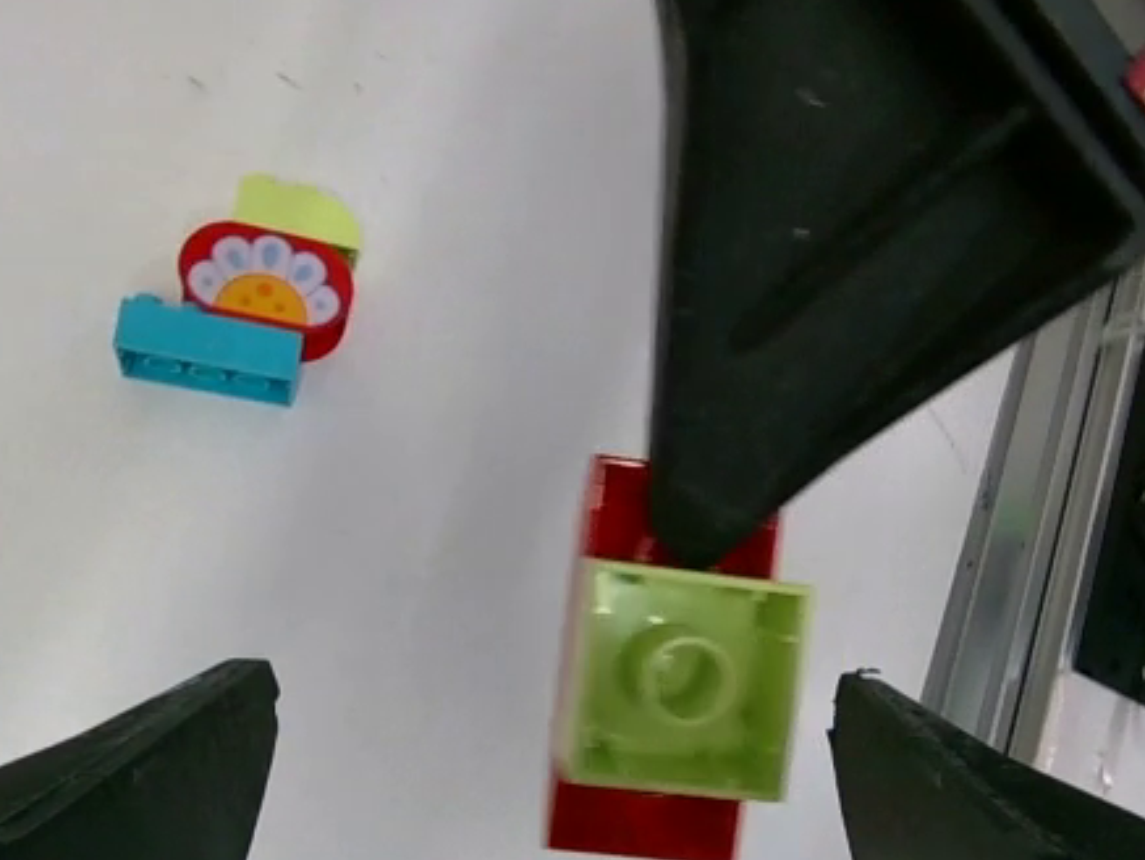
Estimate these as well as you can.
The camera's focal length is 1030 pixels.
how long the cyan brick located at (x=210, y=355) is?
6.4 cm
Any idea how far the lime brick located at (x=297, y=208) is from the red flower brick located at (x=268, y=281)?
3.3 cm
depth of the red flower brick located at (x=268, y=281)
38.2 cm
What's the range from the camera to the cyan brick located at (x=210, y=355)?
37.1 cm
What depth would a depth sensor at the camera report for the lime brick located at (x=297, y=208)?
39.1 cm
